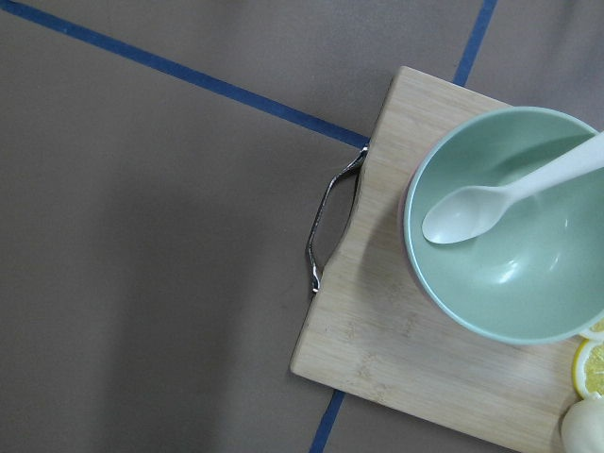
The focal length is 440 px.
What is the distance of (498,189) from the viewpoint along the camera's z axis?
26.9 cm

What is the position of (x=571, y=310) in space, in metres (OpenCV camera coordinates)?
(0.160, 0.051, 0.260)

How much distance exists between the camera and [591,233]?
0.275m

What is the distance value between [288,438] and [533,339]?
0.621 ft

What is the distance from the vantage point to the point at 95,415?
32.4 cm

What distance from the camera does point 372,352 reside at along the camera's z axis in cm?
32.0

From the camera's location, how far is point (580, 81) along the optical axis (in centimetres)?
33.2

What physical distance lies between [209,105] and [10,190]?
15.8 centimetres

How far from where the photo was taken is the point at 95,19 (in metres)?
0.320

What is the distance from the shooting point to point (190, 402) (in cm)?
32.6

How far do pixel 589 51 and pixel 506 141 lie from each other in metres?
0.133

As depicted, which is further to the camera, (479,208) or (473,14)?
(473,14)

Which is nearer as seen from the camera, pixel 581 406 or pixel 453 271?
pixel 453 271

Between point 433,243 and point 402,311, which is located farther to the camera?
point 402,311

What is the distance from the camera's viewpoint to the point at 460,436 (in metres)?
0.331

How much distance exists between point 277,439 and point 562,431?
211 millimetres

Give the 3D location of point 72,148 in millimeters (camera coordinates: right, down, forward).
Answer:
(-170, -56, 320)

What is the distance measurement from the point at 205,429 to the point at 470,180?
0.264 metres

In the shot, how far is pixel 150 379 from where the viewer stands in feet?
1.065

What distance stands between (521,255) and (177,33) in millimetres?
292

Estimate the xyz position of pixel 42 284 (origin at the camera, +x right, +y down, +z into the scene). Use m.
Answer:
(-0.192, 0.044, 0.321)
